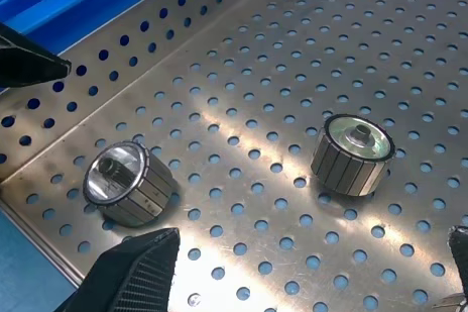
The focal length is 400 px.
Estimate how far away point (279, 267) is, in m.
0.200
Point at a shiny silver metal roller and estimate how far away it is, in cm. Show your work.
Location: (129, 185)
Edges: (96, 157), (161, 211)
Apparent span = sqrt((161 - 96)^2 + (211 - 157)^2) = 85 px
Actual span ≈ 4.3 cm
Depth = focal length * actual span / apparent span = 400 * 4.3 / 85 = 20.2 cm
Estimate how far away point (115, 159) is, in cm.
20.1
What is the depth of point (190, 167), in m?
0.232
